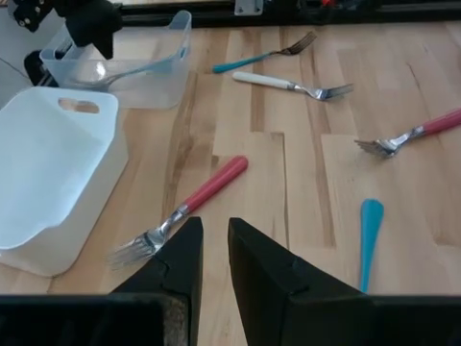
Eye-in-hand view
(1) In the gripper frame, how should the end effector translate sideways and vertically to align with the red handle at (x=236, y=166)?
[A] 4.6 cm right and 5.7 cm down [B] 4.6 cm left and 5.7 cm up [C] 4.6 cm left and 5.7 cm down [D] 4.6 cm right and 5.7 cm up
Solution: [A] 4.6 cm right and 5.7 cm down
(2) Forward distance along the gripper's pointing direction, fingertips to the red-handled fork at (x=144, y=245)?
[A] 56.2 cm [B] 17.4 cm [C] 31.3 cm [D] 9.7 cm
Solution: [B] 17.4 cm
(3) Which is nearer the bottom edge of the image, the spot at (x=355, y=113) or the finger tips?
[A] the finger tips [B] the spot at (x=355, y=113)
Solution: [A] the finger tips
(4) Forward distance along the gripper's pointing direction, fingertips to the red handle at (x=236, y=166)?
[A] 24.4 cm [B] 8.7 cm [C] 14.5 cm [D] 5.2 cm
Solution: [A] 24.4 cm
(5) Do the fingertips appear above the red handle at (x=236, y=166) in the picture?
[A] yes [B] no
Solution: [B] no
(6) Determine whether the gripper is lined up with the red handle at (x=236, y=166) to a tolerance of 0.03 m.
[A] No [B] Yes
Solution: [A] No
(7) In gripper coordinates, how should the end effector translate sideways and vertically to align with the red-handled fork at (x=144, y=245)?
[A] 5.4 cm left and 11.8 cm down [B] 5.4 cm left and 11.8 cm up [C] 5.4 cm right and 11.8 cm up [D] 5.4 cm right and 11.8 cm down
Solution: [A] 5.4 cm left and 11.8 cm down
